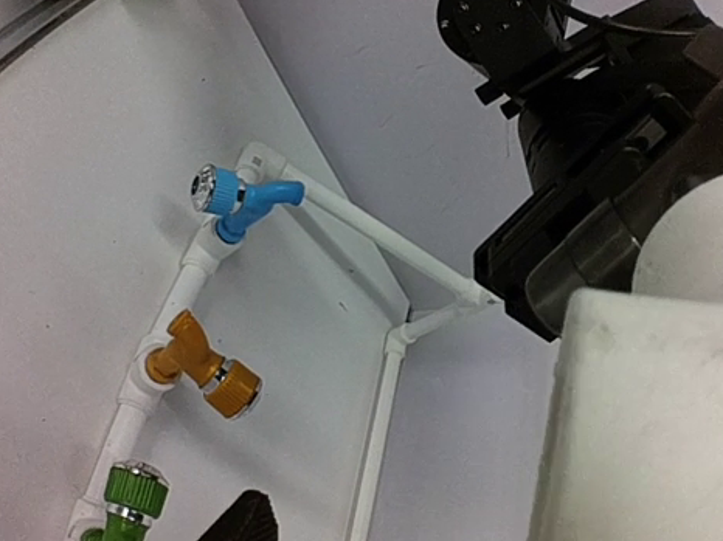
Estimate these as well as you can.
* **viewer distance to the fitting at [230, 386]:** 0.33 meters
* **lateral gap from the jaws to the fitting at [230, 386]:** Left 0.13 meters
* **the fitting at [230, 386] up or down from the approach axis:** Down
